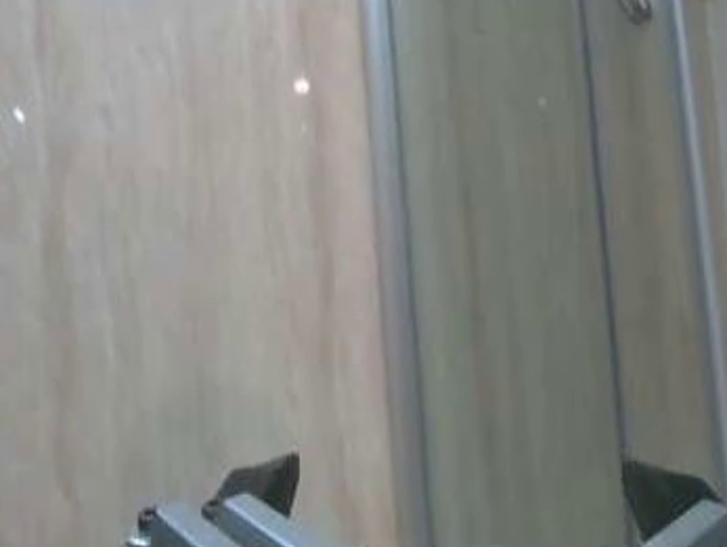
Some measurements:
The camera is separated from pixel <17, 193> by 775 mm.
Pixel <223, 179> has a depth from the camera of 878 mm.
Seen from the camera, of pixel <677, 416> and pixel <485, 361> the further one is pixel <485, 361>.
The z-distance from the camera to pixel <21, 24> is 789 mm.
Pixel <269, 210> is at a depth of 902 mm.
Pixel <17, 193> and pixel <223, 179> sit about 225 mm from each other.
